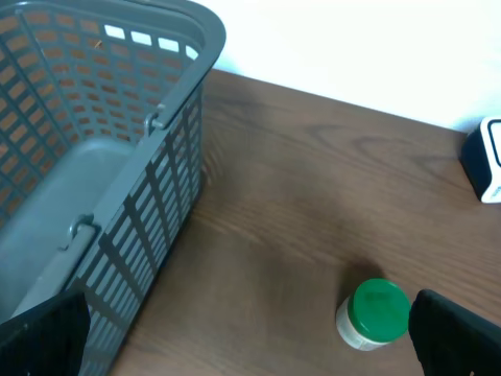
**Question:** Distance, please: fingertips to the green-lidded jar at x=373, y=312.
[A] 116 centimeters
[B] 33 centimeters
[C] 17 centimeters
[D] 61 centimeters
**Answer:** B

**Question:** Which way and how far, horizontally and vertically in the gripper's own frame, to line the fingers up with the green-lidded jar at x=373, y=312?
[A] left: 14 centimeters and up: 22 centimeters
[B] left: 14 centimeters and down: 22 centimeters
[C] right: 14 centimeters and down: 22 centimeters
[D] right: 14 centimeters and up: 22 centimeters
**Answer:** C

